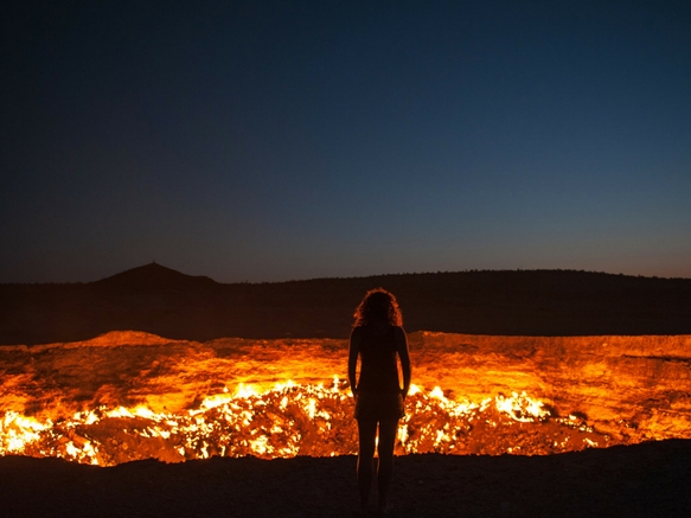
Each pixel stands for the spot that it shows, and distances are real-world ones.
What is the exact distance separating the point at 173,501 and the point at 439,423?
492 cm

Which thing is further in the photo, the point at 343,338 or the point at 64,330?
the point at 64,330

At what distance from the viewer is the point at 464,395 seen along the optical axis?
327 inches

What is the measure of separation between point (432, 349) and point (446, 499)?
442 cm

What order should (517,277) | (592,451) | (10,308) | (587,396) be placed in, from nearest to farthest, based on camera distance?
(592,451) → (587,396) → (10,308) → (517,277)

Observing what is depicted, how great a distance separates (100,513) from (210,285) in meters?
20.4

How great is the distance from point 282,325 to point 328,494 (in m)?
6.89

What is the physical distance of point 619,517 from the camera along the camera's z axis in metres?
3.60

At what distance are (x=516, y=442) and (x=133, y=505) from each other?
5439 millimetres

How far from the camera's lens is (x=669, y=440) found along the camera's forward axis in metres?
4.79

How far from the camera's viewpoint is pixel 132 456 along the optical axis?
779 cm

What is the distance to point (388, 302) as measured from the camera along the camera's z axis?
363 cm

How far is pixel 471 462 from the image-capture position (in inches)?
184

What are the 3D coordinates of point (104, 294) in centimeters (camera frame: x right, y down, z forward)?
(-840, 125, 1948)

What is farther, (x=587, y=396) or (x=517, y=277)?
(x=517, y=277)

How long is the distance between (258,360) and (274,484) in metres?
4.25

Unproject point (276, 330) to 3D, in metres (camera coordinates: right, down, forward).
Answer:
(-1.28, 1.33, 10.29)

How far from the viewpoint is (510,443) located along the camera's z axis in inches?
302

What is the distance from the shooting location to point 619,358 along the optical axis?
25.9ft

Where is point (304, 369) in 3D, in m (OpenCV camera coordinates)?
(-0.64, 1.70, 8.50)

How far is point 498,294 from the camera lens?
18010mm

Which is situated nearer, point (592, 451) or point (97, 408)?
point (592, 451)

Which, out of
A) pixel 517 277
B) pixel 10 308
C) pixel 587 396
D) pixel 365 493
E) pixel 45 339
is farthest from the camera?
pixel 517 277
